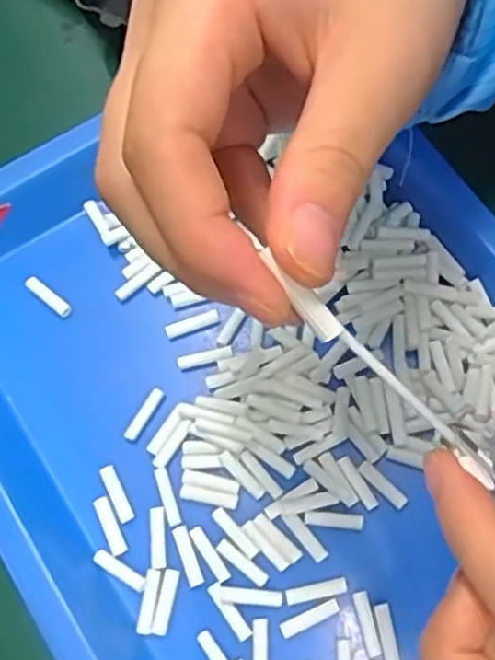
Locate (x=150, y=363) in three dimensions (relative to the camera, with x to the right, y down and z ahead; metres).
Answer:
(-0.038, 0.013, 0.310)

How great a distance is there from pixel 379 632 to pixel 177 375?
12.6cm

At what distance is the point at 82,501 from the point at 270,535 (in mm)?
74

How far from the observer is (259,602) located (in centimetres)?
27.3

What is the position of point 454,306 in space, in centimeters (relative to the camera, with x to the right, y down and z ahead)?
(8.6, -1.0, 29.8)

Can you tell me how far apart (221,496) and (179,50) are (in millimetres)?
187

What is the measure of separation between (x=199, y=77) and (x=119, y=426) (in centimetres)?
18.6

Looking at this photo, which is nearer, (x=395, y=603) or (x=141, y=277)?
(x=395, y=603)

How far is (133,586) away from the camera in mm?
279

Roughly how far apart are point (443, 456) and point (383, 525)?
0.13m

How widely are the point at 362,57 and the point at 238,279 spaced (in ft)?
0.19

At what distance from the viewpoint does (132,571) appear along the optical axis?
0.924ft

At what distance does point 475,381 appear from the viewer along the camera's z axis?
11.24 inches

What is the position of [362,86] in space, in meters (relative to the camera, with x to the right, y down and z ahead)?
(0.025, -0.051, 0.153)

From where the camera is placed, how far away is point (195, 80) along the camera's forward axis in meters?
0.14

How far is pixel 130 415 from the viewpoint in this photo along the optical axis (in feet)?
0.99

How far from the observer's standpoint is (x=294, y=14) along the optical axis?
0.15 m

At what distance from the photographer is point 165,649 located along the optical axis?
27.4cm

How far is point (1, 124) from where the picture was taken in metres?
0.39
